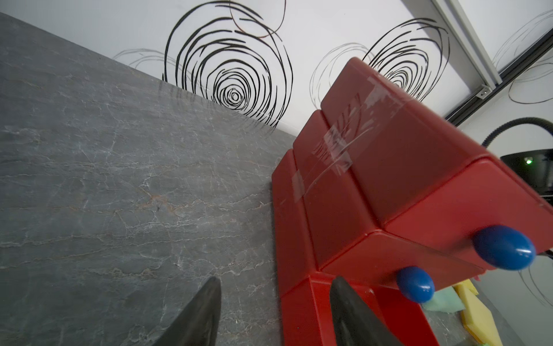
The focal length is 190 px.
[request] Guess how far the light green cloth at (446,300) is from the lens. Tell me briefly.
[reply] Close to 14.8 inches.
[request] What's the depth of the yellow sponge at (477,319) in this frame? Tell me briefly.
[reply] 15.9 inches or so.
